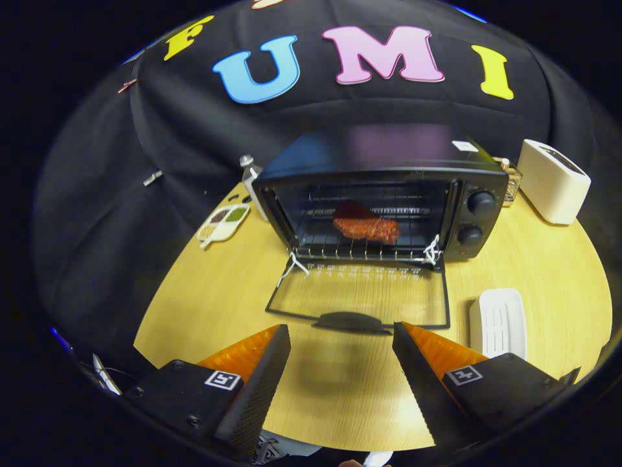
Question: camera to the spot at pixel 249,174 distance pls
Roughly is fine.
Answer: approx. 0.40m

Question: Looking at this photo, is the white ribbed dish at pixel 498,322 or the small divided dish at pixel 223,224 farther from where the picture was taken?
Answer: the small divided dish

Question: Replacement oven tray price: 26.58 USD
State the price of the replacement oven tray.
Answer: The replacement oven tray costs 26.58 USD.

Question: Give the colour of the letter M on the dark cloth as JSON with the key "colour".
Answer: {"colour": "pink"}

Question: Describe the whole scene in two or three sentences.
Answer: A black toaster oven sits on a pale wooden table with its door open, and a reddish-brown piece of food rests inside. White items stand to the right and a divided dish lies to the left, while colourful letters hang on the dark cloth behind. Two gripper fingers with orange parts reach in from the bottom of the view.

Question: Are the camera and the wooden table at pixel 228,292 less than 0.2m apart? Reply YES or NO.
Answer: NO

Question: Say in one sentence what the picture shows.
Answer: The picture shows a gripper in front of an open black toaster oven with food inside, on a wooden table.

